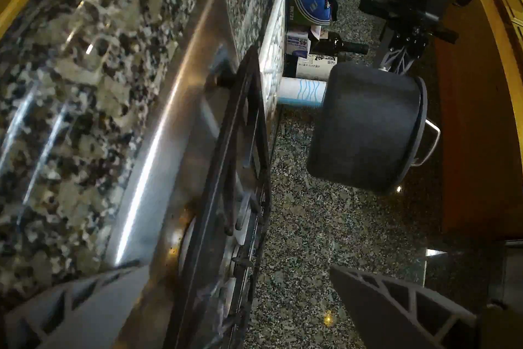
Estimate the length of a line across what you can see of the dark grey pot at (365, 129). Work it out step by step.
Actual size ~ 13.5 cm
Edge pixels: (361, 189), (391, 72)
Apparent size = sqrt((391 - 361)**2 + (189 - 72)**2) = 121 px
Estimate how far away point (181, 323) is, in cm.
13.1
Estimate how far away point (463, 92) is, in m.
0.57
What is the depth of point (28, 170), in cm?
7.5
